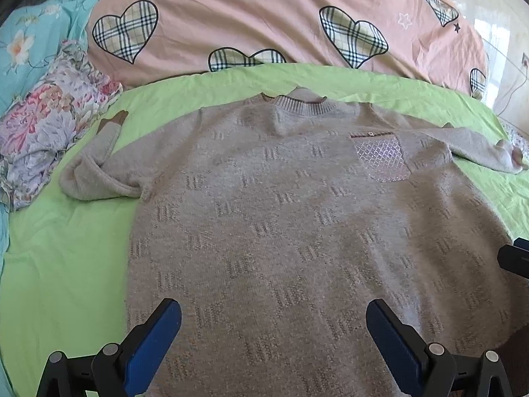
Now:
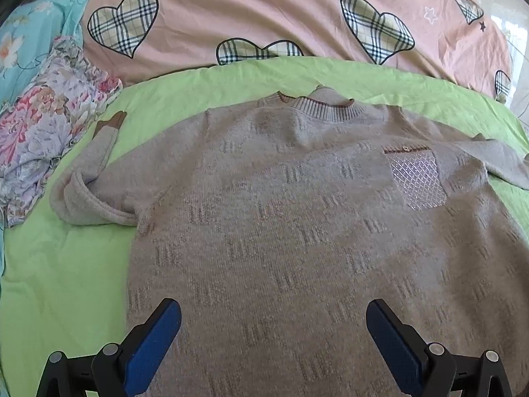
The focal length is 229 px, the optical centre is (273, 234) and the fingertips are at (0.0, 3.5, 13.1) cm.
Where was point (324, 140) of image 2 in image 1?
[299, 130]
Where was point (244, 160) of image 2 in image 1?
[231, 145]
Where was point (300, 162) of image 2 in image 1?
[277, 145]
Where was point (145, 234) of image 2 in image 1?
[148, 200]
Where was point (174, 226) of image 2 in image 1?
[173, 190]
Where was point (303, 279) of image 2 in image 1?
[278, 227]
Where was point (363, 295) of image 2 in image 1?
[329, 240]
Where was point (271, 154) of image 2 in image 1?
[253, 141]
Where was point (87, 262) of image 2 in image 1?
[94, 228]
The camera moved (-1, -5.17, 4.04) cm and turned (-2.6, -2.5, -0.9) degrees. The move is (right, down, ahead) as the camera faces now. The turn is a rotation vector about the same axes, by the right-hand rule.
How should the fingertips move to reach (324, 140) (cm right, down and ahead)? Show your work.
In image 1: (299, 130)
Lens distortion: too large to triangulate
Estimated depth ≈ 27.2 cm
Right of the camera ≈ 6.5 cm
Down from the camera ≈ -12.1 cm
Offset = (right, down, depth) - fingertips = (6.5, -12.1, 27.2) - (0.0, 3.5, 13.1) = (6.5, -15.6, 14.1) cm
Between the fingers? no
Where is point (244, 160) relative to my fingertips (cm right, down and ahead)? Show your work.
In image 1: (231, 145)
Lens distortion: too large to triangulate
Estimated depth ≈ 25.0 cm
Right of the camera ≈ -3.3 cm
Down from the camera ≈ -8.4 cm
Offset = (right, down, depth) - fingertips = (-3.3, -8.4, 25.0) - (0.0, 3.5, 13.1) = (-3.3, -11.9, 11.9) cm
Between the fingers? no
